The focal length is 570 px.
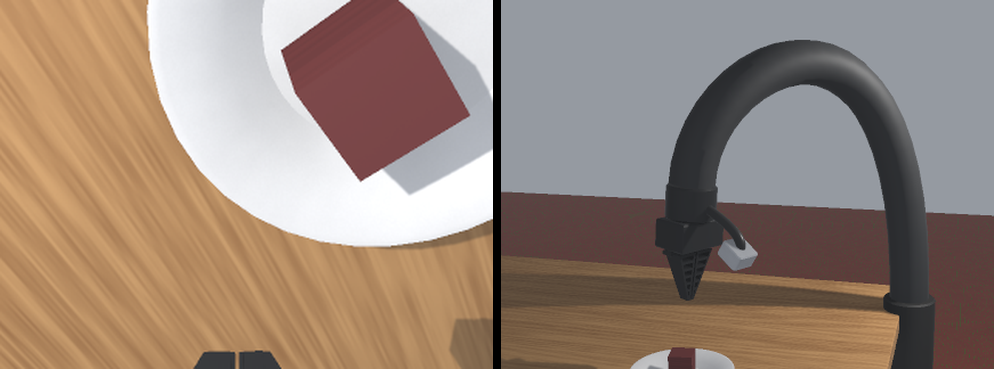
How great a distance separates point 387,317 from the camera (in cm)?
23.9

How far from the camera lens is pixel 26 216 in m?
0.202

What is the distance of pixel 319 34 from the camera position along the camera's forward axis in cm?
16.1

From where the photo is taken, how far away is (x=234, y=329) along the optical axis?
9.38 inches

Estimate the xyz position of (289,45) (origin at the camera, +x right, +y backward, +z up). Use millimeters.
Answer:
(13, -169, 41)

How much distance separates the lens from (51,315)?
0.748 feet

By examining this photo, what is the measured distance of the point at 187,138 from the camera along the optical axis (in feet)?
0.550

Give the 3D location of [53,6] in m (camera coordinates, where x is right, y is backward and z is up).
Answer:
(-0.056, -0.164, 0.052)

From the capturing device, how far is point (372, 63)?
14.0 centimetres

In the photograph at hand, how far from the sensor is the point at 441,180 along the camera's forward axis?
7.48 inches

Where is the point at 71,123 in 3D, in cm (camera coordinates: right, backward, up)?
(-5.7, -18.4, 2.0)

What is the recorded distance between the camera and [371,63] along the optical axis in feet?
0.460
